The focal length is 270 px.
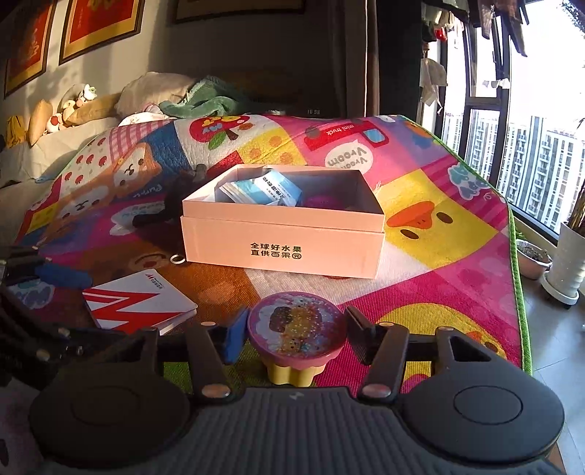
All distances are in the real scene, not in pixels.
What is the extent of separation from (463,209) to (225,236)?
15.57 inches

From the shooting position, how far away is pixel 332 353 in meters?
0.118

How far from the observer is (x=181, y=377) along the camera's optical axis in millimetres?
153

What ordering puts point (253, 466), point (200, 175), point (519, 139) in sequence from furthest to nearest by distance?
point (519, 139) > point (200, 175) > point (253, 466)

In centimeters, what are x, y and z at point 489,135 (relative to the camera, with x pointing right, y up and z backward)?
(201.3, 116.0, -214.7)

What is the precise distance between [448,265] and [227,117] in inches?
20.83

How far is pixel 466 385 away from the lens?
5.0 centimetres

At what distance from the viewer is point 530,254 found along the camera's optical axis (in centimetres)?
132.7

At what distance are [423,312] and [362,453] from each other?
216 millimetres

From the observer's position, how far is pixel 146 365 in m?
0.062

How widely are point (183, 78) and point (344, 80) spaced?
724 millimetres

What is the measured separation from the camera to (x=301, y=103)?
98.7 centimetres

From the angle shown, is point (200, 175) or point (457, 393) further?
point (200, 175)

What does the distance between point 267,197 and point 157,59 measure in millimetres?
1392

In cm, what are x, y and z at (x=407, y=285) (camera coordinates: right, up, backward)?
(11.5, -4.0, -26.3)

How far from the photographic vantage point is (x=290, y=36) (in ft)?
3.270

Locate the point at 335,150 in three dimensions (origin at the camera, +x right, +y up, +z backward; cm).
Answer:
(7.0, 17.5, -47.2)

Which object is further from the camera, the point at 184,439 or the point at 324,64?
the point at 324,64

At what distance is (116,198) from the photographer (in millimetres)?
481

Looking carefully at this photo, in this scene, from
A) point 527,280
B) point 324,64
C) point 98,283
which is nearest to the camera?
point 98,283

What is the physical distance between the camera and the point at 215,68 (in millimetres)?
1058

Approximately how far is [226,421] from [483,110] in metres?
3.295

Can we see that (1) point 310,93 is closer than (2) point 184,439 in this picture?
No
